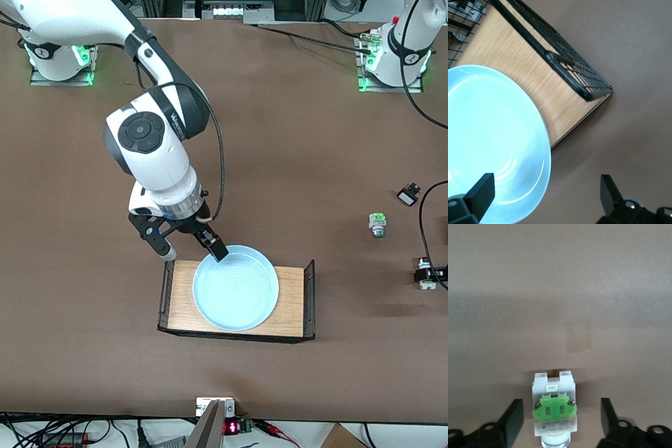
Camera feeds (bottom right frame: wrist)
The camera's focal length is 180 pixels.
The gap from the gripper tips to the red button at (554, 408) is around 13 mm.
